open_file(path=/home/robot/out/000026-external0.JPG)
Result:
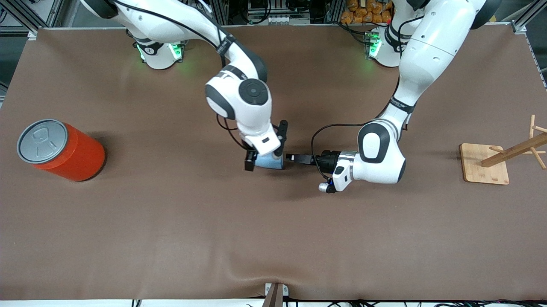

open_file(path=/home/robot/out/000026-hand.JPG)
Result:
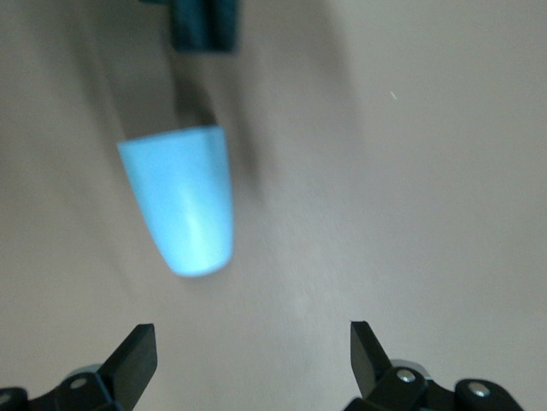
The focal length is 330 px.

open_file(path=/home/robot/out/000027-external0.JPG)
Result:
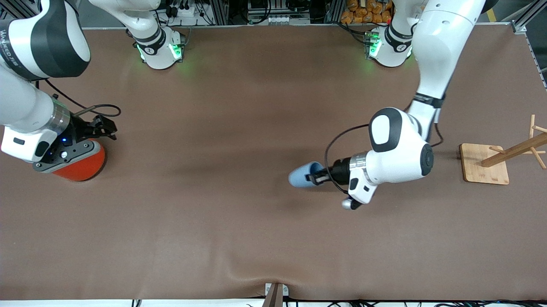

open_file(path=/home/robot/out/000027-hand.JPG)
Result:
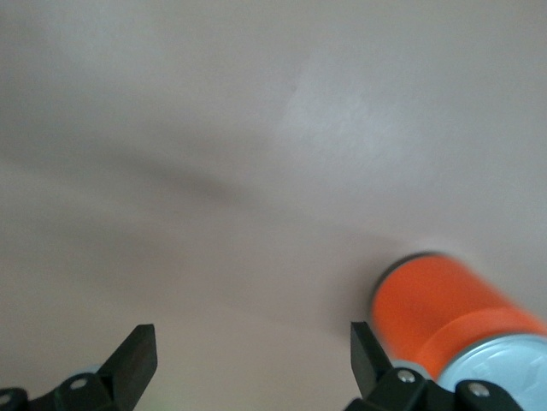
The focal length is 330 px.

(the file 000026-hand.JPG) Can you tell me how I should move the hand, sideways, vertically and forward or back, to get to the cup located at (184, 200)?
49 mm to the left, 57 mm up and 60 mm forward, gripper frame.
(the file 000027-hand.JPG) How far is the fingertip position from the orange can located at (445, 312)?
Around 319 mm to the orange can located at (445, 312).
